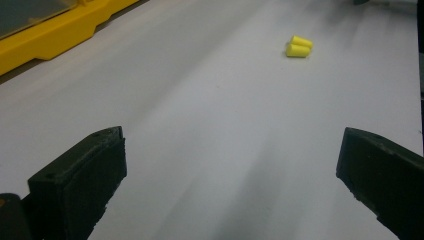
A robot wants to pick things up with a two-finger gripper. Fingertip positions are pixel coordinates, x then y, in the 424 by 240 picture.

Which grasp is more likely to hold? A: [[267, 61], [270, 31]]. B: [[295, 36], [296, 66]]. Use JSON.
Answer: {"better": "B", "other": "misses"}

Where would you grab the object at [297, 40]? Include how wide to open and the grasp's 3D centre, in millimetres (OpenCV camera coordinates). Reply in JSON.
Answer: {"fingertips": [[282, 40], [312, 60]], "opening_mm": 41, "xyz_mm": [93, -75, 233]}

